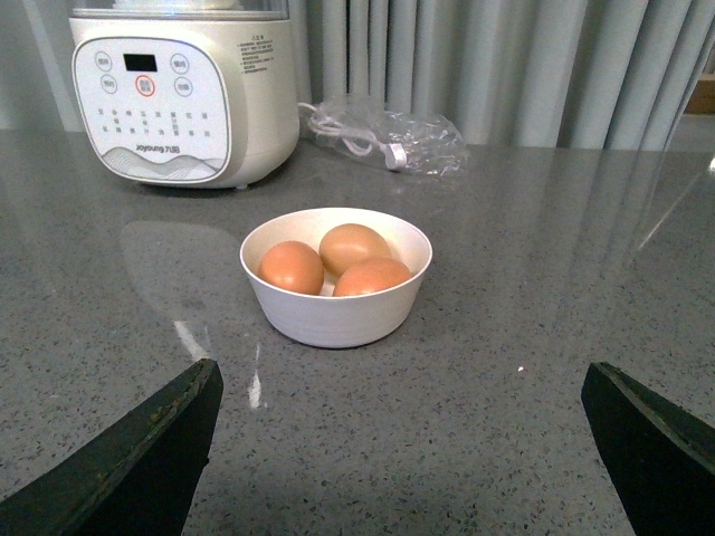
Is the white bowl at <324, 321> narrow enough to fit between fingers with a 0.2 meters opening?
[A] No
[B] Yes

[B]

Using the wrist camera's axes, express the position of the white bowl at <324, 321> relative to the top egg at <349, 245> as left/right, up/down and forward/back distances.
[A] left: 0.01 meters / up: 0.04 meters / back: 0.05 meters
[B] left: 0.01 meters / down: 0.04 meters / back: 0.05 meters

[B]

